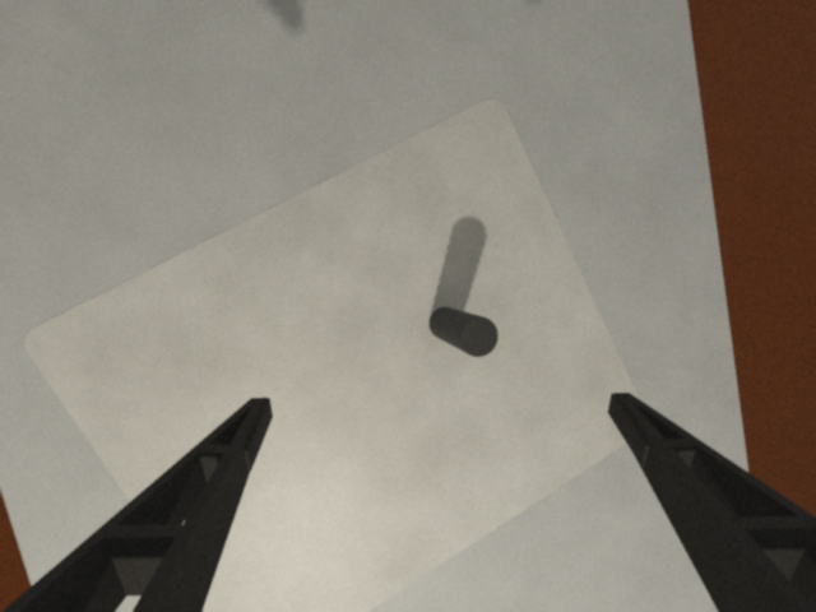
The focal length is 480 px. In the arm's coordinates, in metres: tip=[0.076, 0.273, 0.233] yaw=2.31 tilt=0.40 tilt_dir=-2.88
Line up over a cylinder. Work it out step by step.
Cylinder: pixel (464, 330)
Going straight down, the gripper lands at: (368, 328)
Gap right in the image ≈ 0.049 m
Gap up in the image ≈ 0.006 m
Image right, in the arm's axes = (cos(yaw), sin(yaw)) = (cos(2.31), sin(2.31)) = (-0.674, 0.739)
Image up, in the arm's axes = (-sin(yaw), cos(yaw)) = (-0.739, -0.674)
Move = gap right × image right + gap up × image up = 0.049 × (-0.674, 0.739) + 0.006 × (-0.739, -0.674) = (-0.037, 0.032) m
Goal = tip + move = (0.076, 0.273) + (-0.037, 0.032) = (0.039, 0.305) m
Length of the move = √((-0.037)² + 0.032²) = 0.049 m
Already lined up (within 0.02 m)? 0.049 ≥ 0.02, so no
